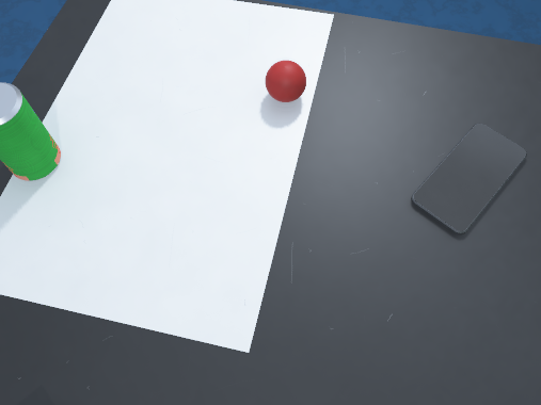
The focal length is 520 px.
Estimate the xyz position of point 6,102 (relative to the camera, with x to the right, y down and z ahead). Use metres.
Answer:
(-0.295, -0.112, 0.580)

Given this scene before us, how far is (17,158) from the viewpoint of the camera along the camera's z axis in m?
0.623

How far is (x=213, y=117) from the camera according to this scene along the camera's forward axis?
0.713 m

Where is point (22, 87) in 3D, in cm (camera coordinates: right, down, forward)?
(-36.0, -16.7, 75.1)

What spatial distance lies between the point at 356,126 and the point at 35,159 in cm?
41.5

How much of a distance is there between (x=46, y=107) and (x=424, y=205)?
53.5 centimetres

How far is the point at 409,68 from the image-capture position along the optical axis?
74.4cm

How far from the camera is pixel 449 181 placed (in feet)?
2.109

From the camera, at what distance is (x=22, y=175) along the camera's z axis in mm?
657

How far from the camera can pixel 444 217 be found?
0.619m

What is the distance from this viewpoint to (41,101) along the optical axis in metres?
0.738

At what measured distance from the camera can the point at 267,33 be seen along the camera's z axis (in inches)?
30.94

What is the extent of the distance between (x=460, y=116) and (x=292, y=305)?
351mm

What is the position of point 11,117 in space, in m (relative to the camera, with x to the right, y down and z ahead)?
(-0.287, -0.094, 0.574)

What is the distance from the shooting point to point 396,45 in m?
0.766
